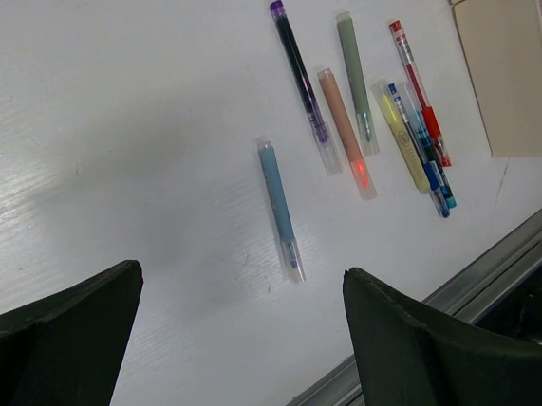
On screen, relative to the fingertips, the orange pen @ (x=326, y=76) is higher.
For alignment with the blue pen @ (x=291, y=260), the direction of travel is right.
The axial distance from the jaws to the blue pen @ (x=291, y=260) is 3.9 inches.
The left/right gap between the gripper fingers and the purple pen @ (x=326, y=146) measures 2.5 inches to the right.
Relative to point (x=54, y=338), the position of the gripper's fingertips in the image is higher.
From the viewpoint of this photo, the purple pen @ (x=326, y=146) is 12.4 inches away.
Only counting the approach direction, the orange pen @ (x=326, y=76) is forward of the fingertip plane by 8.2 inches.
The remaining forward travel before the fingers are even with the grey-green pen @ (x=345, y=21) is 9.6 inches.
